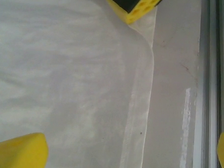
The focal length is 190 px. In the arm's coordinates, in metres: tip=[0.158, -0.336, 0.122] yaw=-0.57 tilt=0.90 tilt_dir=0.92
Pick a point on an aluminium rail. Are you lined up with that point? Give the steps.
Aluminium rail: pixel (213, 75)
Spot straight below the gripper: (122, 152)
Offset right in the image ≈ 0.110 m
Offset up in the image ≈ 0.085 m
Image right, in the arm's axes = (cos(yaw), sin(yaw)) = (cos(-0.57), sin(-0.57)) = (0.842, -0.540)
Image up, in the arm's axes = (-sin(yaw), cos(yaw)) = (0.540, 0.842)
Move = offset right · image right + offset up · image up = 0.110 · (0.842, -0.540) + 0.085 · (0.540, 0.842) = (0.139, 0.012) m
Target = tip + move = (0.158, -0.336) + (0.139, 0.012) = (0.297, -0.324) m
Distance to move = √(0.139² + 0.012²) = 0.140 m
Lined up (within 0.02 m)? 0.140 ≥ 0.02, so no
